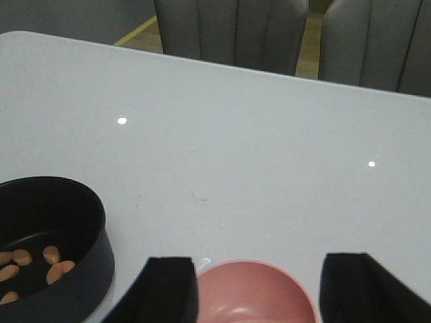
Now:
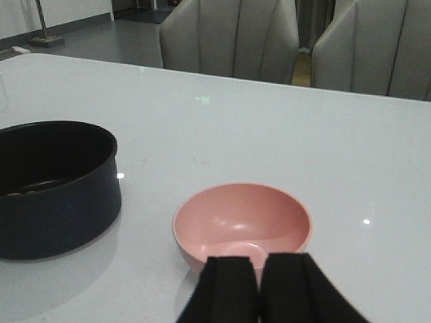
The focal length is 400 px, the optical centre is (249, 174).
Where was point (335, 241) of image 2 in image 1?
hidden
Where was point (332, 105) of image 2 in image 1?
[343, 107]
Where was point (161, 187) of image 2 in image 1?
[157, 239]
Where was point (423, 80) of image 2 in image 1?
out of view
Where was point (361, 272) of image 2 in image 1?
out of view
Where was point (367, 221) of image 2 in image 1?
hidden
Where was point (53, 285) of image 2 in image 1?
out of view
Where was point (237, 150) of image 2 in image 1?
[238, 181]
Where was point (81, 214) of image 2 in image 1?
[71, 305]
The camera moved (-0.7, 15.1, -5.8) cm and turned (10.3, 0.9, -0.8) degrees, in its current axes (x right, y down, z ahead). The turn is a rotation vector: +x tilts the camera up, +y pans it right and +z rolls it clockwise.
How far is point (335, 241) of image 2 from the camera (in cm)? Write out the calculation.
Match in image 1: hidden, so can't triangulate
Depth ≈ 45.2 cm
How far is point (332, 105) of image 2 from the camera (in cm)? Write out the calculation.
Match in image 1: (343, 107)
Lens distortion: small
With the camera's turn undone = (343, 107) rotated by (-10.3, -0.9, 0.8) degrees = (336, 181)
Shift in y = 181 - 105 = 76 px
Pixels from centre = 181 - 174 = 7 px
Depth = (focal length * move down - pixels from centre * move ahead) / shift = (400 * 15.1 - 7 * (-5.8)) / 76 = (6040 - (-40.6)) / 76 = 6080.6 / 76 = 80.0 cm
